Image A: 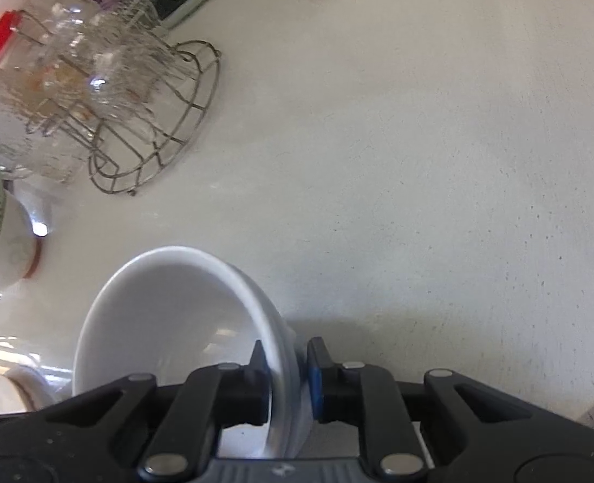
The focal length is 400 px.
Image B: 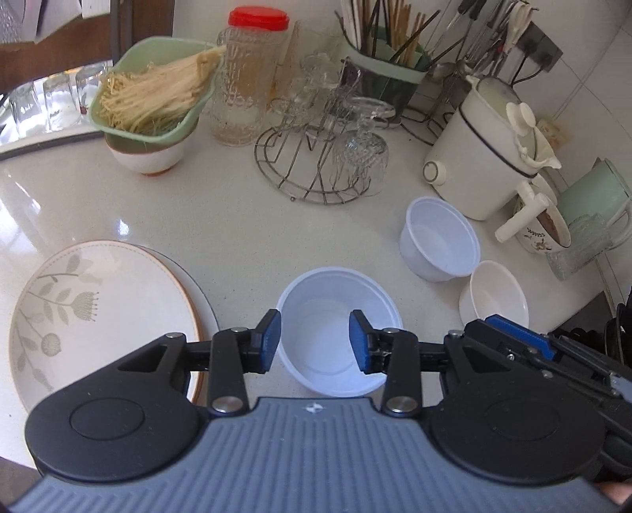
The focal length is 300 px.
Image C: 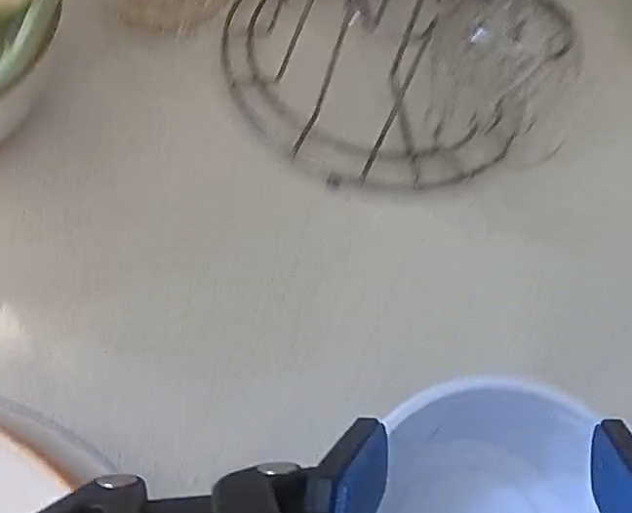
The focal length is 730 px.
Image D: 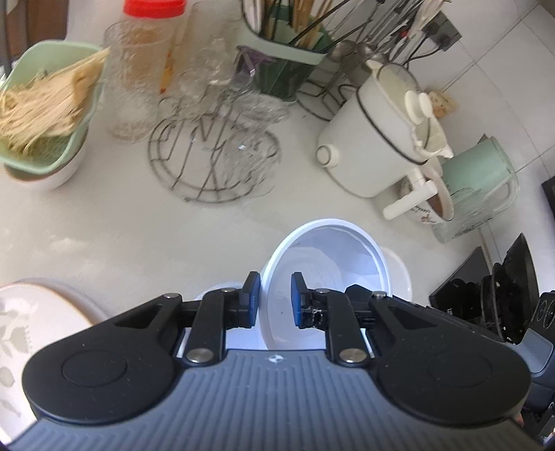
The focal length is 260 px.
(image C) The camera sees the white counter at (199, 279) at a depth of 31.4 cm.
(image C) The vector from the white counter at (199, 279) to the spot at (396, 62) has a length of 15.7 cm.
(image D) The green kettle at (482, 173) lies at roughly 51.1 cm from the camera.
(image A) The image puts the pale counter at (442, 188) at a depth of 19.4 cm.
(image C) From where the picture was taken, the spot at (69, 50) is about 35.7 cm away.
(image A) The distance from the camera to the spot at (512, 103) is 18.8 cm.
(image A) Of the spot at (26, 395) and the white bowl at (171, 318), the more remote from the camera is the spot at (26, 395).
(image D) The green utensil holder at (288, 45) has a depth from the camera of 33.5 cm.
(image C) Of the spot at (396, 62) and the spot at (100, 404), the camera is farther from the spot at (396, 62).
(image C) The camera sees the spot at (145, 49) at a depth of 36.3 cm.
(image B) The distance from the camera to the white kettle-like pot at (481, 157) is 36.4 cm.
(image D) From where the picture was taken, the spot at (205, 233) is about 30.3 cm away.
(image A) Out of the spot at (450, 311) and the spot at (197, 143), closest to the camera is the spot at (450, 311).
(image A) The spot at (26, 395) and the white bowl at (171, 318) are 17.5 cm apart.
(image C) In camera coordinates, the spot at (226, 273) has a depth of 31.7 cm.
